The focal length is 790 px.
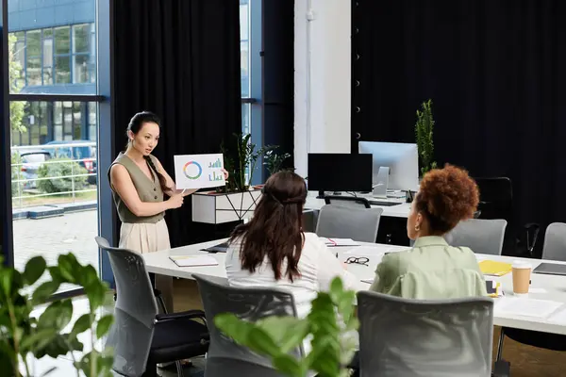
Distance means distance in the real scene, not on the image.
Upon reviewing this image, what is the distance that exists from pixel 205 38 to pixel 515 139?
3.07 meters

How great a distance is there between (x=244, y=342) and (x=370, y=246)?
4.09 metres

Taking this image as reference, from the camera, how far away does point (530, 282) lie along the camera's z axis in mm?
3508

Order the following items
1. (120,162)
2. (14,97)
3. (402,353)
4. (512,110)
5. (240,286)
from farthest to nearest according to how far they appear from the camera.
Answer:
(512,110)
(14,97)
(120,162)
(240,286)
(402,353)

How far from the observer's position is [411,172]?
642cm

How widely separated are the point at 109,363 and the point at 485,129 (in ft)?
24.2

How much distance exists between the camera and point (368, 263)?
3.96 m

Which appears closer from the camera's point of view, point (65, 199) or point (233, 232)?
point (233, 232)

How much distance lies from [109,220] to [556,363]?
3655 millimetres

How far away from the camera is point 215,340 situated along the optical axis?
297 centimetres

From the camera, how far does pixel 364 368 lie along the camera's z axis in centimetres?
267

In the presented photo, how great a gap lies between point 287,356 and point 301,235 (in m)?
2.62

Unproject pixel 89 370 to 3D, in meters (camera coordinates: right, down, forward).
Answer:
(-0.15, 0.14, 0.60)

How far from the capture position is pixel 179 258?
13.4 feet

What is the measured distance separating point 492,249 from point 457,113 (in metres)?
3.55

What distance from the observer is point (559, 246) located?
13.8 ft

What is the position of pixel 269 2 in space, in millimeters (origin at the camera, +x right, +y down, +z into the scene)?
(-140, -1901, 8055)

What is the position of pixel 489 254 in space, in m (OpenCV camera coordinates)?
(1.12, 0.36, 4.29)

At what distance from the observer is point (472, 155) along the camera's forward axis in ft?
25.4

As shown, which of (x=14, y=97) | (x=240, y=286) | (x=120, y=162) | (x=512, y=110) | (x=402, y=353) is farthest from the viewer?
(x=512, y=110)

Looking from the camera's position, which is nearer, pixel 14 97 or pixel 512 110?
pixel 14 97

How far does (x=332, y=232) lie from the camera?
5035 mm
